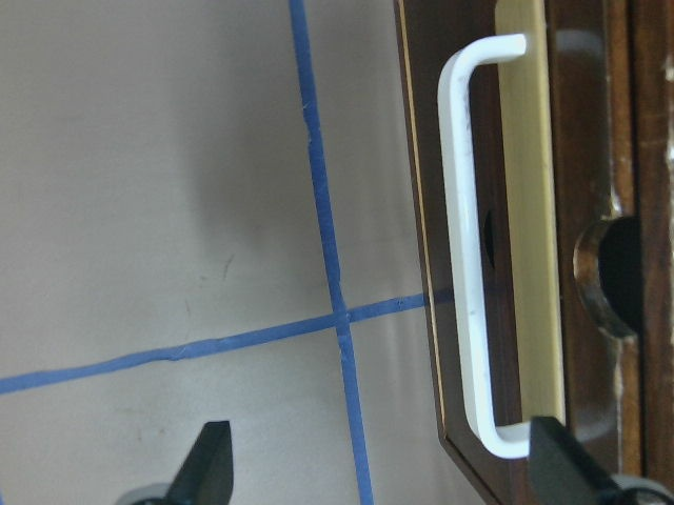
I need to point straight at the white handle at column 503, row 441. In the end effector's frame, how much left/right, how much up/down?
5.5 centimetres to the right, 2.4 centimetres down
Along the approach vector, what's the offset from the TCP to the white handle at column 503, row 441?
3.9 centimetres
